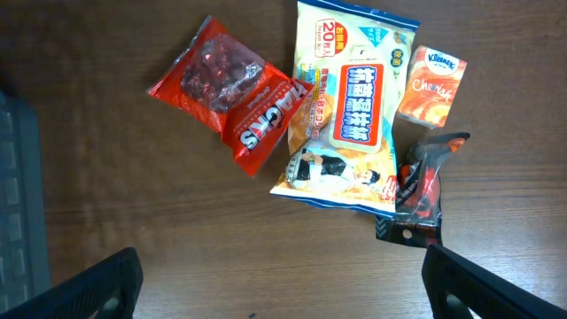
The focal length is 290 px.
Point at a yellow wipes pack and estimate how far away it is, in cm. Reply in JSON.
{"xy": [355, 39], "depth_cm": 29.5}
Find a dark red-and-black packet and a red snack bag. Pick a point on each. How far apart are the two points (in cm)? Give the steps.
Dark red-and-black packet: pixel (412, 229), depth ≈ 31.9 cm
Red snack bag: pixel (221, 83), depth ≈ 30.0 cm
Offset in the image plane ≈ 26.0 cm
Depth offset = 31.9 - 30.0 = 1.9 cm
Distance = √(offset in the image plane² + depth offset²) = √(26.0² + 1.9²) = 26.1 cm
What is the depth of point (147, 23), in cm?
33.6
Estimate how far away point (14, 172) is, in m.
0.293
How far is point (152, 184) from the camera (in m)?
0.338
